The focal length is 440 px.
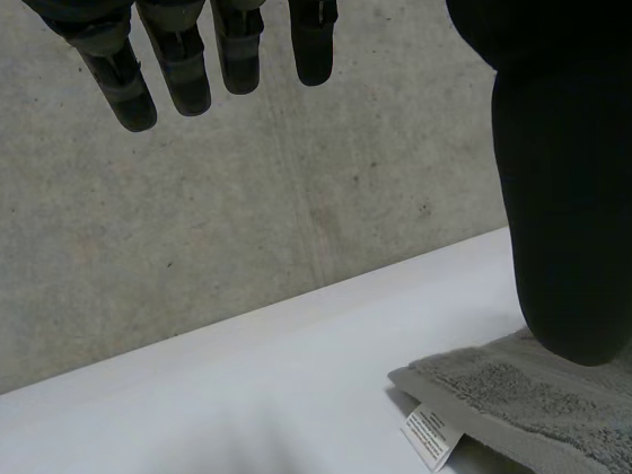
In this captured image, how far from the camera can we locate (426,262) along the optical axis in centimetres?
70.3

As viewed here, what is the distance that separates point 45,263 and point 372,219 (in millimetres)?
468

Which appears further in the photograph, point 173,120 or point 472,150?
point 472,150

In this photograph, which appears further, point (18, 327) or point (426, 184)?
point (426, 184)

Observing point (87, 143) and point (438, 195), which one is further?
point (438, 195)

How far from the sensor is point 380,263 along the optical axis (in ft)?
2.40

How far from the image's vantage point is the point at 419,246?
2.473ft

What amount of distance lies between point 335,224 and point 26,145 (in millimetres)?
427

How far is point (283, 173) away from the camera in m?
0.67

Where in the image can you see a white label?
(429,437)

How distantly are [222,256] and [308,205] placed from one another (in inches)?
5.93

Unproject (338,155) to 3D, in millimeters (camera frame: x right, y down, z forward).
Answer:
(35, -128, 700)

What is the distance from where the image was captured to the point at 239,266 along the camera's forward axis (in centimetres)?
65.4

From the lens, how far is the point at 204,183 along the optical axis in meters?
0.63

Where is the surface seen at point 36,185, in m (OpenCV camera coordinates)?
(-0.351, -0.064, 0.566)

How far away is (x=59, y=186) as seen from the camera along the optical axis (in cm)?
57.3

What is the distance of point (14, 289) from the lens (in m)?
0.56

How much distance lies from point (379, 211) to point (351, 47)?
26.2cm
